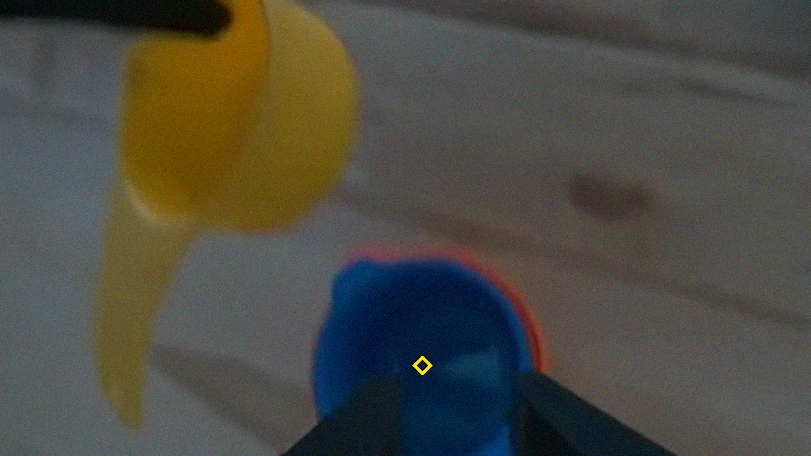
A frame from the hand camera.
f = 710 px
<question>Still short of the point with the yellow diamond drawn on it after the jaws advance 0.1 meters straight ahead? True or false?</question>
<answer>true</answer>
